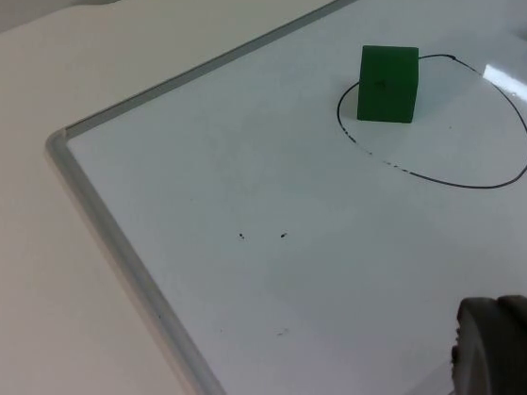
I need the width of the green cube. Roughly is fine. Reply in plain English. The green cube: about 0.05 meters.
Work out how far the green cube is from the camera's viewpoint. Roughly is fine. Reply in plain English. Roughly 0.50 meters.
